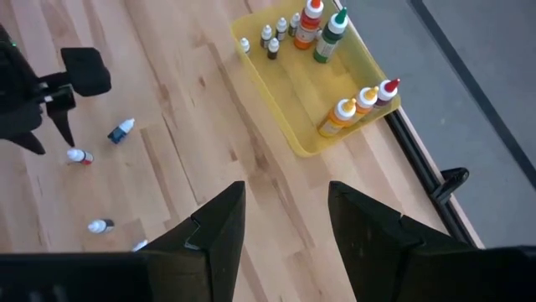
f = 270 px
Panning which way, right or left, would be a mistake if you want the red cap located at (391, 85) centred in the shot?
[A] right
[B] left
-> B
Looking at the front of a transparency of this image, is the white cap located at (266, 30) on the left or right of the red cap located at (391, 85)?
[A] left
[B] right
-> A
